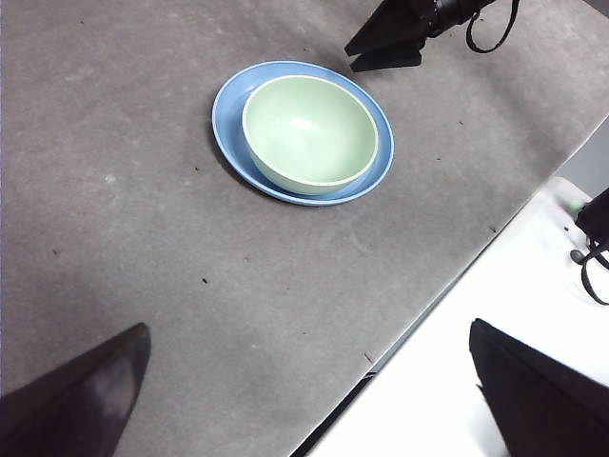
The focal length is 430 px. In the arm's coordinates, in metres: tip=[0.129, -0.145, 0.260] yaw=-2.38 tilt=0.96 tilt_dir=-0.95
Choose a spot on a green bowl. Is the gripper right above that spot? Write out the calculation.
Green bowl: at (311, 135)
Going straight down, the gripper lands at: (251, 450)
Error right in the image ≈ 0.044 m
Error up in the image ≈ 0.317 m
Image right, in the arm's axes = (cos(yaw), sin(yaw)) = (cos(-2.38), sin(-2.38)) = (-0.724, -0.690)
Image up, in the arm's axes = (-sin(yaw), cos(yaw)) = (0.690, -0.724)
Move = error right · image right + error up · image up = 0.044 · (-0.724, -0.690) + 0.317 · (0.690, -0.724) = (0.187, -0.260) m
Goal = tip + move = (0.129, -0.145) + (0.187, -0.260) = (0.316, -0.405) m
Length of the move = √(0.187² + (-0.260)²) = 0.320 m
Lined up (within 0.02 m)? 0.320 ≥ 0.02, so no
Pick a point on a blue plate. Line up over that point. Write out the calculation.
Blue plate: at (235, 90)
Going straight down, the gripper lands at: (251, 450)
Error right in the image ≈ -0.045 m
Error up in the image ≈ 0.348 m
Image right, in the arm's axes = (cos(yaw), sin(yaw)) = (cos(-2.38), sin(-2.38)) = (-0.724, -0.690)
Image up, in the arm's axes = (-sin(yaw), cos(yaw)) = (0.690, -0.724)
Move = error right · image right + error up · image up = -0.045 · (-0.724, -0.690) + 0.348 · (0.690, -0.724) = (0.273, -0.221) m
Goal = tip + move = (0.129, -0.145) + (0.273, -0.221) = (0.402, -0.366) m
Length of the move = √(0.273² + (-0.221)²) = 0.351 m
Lined up before moving (within 0.02 m)? 0.351 ≥ 0.02, so no
